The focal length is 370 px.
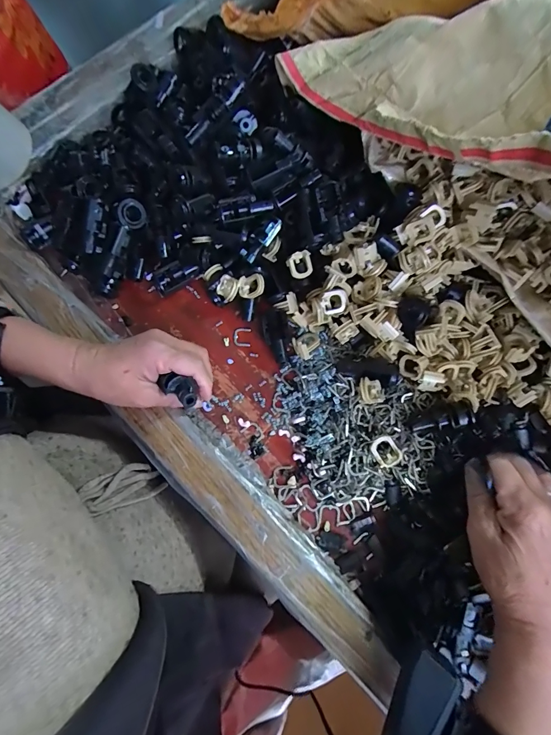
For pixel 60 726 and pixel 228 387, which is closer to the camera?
pixel 60 726

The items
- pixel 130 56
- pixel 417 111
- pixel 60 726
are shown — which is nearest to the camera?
pixel 60 726

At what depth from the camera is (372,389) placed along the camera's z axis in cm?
33.9

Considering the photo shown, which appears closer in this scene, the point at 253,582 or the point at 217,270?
the point at 217,270

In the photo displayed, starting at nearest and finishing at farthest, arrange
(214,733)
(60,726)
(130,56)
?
(60,726) → (214,733) → (130,56)

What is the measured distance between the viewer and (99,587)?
19.1 cm

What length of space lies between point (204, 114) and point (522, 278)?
13.45 inches

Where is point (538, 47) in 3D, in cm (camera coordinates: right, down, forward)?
(18.6, -22.7, 25.0)

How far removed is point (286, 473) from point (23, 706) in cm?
22.6

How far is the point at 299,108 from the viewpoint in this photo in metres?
0.36

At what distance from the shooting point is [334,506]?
338mm

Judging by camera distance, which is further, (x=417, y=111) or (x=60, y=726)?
(x=417, y=111)

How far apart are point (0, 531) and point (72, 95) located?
0.49 m

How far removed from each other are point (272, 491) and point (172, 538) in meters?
0.10

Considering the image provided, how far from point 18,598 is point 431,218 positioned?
388 mm

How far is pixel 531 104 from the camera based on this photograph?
0.27 m

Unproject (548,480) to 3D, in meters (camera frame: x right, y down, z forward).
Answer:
(0.207, 0.085, 0.282)

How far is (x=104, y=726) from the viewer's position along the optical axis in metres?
0.16

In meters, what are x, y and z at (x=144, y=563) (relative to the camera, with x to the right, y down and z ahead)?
(-0.102, 0.153, 0.300)

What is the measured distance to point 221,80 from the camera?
382mm

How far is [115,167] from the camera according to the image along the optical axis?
380 millimetres

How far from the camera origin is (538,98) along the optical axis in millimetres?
263

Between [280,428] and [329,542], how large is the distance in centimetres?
10.7
